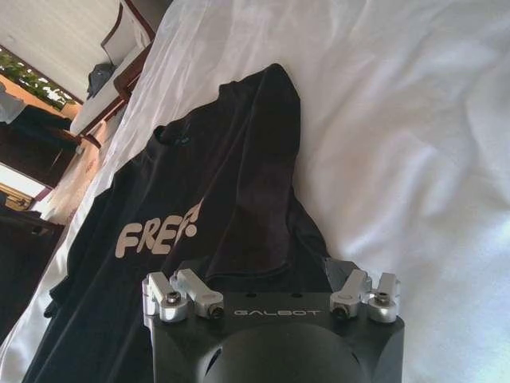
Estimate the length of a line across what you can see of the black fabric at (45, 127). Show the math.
Real size ≈ 41.3 cm
Edge pixels: (41, 140), (51, 113)
Apparent size = √((51 - 41)² + (140 - 113)²) = 29 px
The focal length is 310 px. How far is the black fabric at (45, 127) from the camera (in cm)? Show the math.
Depth = focal length · real size / apparent size = 310 · 41.3 / 29 = 441.5 cm
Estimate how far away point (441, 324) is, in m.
0.17
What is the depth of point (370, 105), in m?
0.28
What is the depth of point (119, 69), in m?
3.19
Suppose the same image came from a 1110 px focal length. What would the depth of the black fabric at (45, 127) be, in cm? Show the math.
Depth = focal length · real size / apparent size = 1110 · 41.3 / 29 = 1580.8 cm
